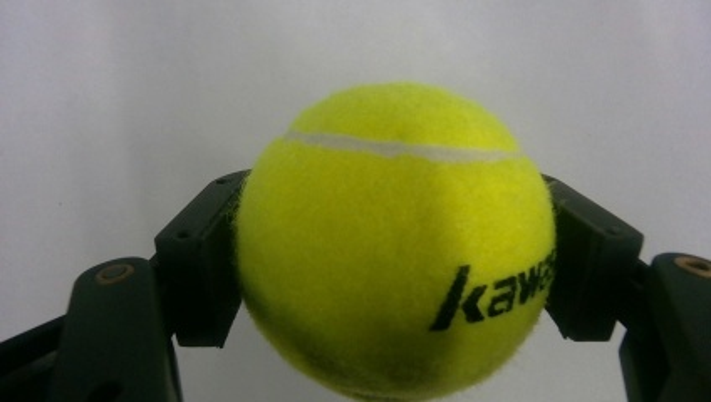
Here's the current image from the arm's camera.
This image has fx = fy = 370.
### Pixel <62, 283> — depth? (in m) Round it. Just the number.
0.15

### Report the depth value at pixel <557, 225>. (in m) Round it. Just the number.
0.09

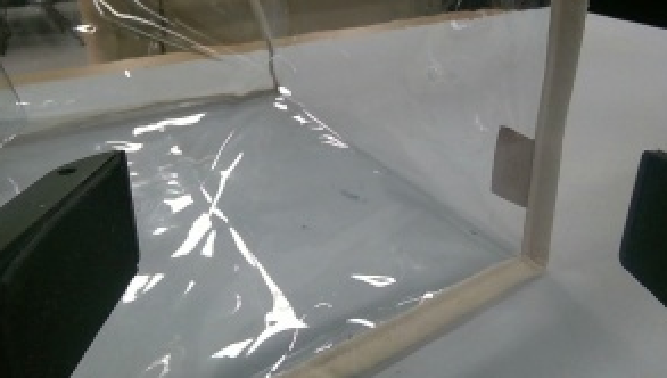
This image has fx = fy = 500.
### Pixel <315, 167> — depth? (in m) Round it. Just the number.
0.29

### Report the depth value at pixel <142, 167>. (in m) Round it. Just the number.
0.29

